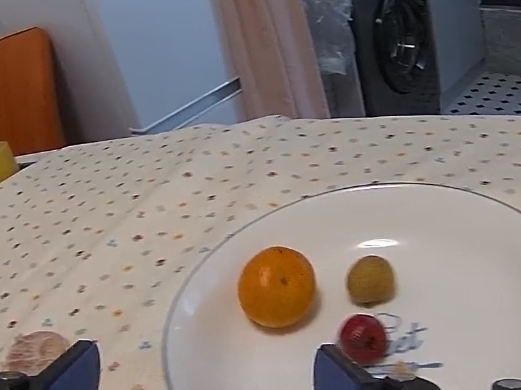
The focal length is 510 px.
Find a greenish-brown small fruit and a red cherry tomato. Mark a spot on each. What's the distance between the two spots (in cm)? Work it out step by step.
Greenish-brown small fruit: at (371, 280), depth ~ 25.8 cm
Red cherry tomato: at (362, 338), depth ~ 22.6 cm
Gap in the image plane ~ 2.8 cm
Depth gap = 25.8 - 22.6 = 3.2 cm
Total distance = sqrt(gap in the image plane**2 + depth gap**2) = sqrt(2.8**2 + 3.2**2) = 4.3 cm
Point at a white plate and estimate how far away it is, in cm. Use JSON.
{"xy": [496, 224], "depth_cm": 24.9}
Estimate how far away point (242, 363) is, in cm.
25.5
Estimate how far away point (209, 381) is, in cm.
23.4
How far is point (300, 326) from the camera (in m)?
0.27
